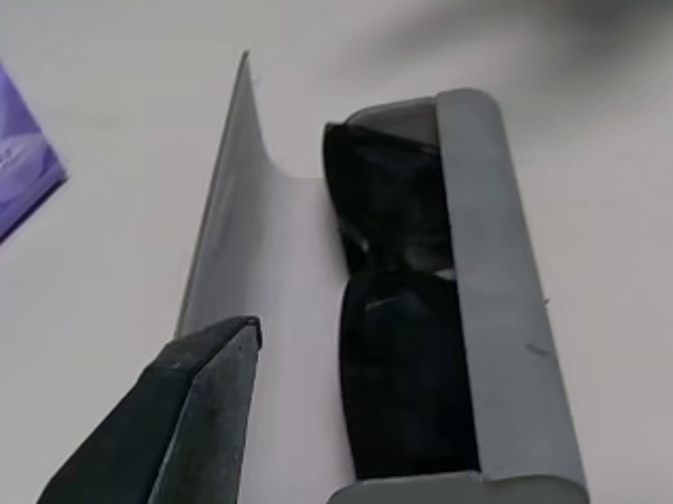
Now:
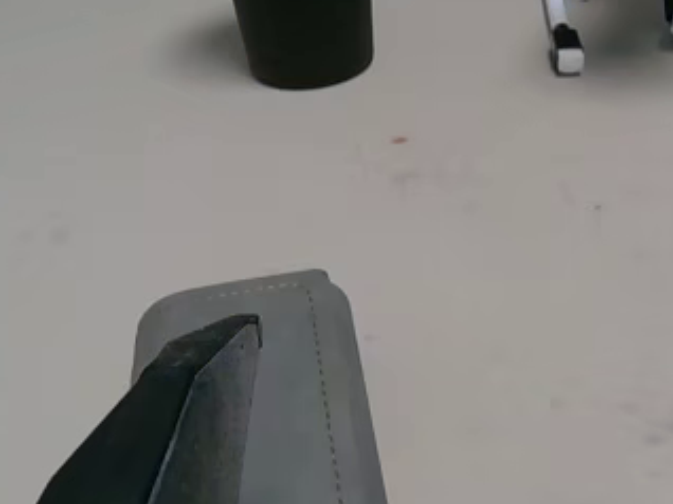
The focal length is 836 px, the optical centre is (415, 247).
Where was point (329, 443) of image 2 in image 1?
[485, 203]
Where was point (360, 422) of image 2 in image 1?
[510, 194]
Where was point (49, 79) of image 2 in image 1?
out of view
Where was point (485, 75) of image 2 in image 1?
out of view
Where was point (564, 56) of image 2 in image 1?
out of view
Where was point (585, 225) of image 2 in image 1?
out of view
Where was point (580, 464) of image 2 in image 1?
out of view
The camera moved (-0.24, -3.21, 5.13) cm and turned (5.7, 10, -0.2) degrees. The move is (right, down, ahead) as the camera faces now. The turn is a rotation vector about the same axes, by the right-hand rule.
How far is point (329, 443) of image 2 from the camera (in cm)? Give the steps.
Same point in image 1: (485, 203)
Lens distortion: small
Without the rotation = (485, 203) rotated by (-5.7, -10, 0.2) degrees = (339, 286)
Shift in y = 286 - 443 = -157 px
Pixels from centre = 286 - 247 = 39 px
Depth = (focal length * move down - pixels from centre * move ahead) / shift = (836 * (-3.21) - 39 * 5.13) / (-157) = (-2683.56 - 200.07) / (-157) = -2883.63 / (-157) = 18.4 cm
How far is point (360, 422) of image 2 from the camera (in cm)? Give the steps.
Same point in image 1: (510, 194)
Lens distortion: small
Without the rotation = (510, 194) rotated by (-5.7, -10, 0.2) degrees = (364, 278)
Shift in y = 278 - 422 = -144 px
Pixels from centre = 278 - 247 = 31 px
Depth = (focal length * move down - pixels from centre * move ahead) / shift = (836 * (-3.21) - 31 * 5.13) / (-144) = (-2683.56 - 159.03) / (-144) = -2842.59 / (-144) = 19.7 cm
